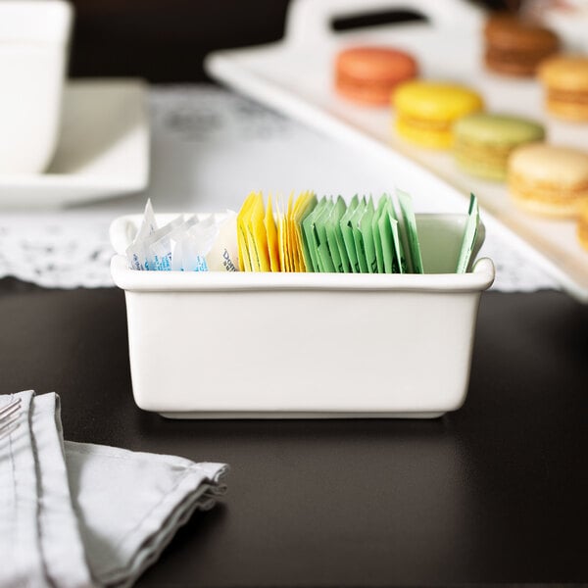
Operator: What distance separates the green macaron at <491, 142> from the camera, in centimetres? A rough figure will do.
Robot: 78 centimetres
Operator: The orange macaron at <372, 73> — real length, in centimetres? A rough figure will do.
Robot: 5 centimetres
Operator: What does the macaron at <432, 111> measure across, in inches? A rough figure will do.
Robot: 2 inches
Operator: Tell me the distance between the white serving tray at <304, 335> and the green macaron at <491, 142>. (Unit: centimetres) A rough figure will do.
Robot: 25 centimetres
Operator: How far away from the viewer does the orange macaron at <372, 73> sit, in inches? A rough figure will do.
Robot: 35 inches
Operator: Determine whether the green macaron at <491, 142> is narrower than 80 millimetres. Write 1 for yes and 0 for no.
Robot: 1
